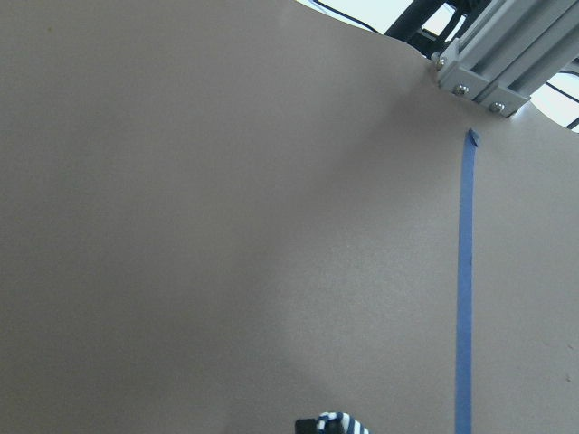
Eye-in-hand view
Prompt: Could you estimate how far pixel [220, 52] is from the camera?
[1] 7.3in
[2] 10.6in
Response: 2

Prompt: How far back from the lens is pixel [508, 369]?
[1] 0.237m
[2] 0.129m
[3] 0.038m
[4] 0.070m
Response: 1

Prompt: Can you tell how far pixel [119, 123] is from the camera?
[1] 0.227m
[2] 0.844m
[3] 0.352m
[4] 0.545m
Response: 1

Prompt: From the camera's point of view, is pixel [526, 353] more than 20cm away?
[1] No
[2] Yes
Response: 2

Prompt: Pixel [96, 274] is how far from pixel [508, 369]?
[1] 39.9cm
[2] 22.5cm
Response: 2

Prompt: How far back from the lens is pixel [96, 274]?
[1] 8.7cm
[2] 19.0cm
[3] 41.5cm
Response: 2

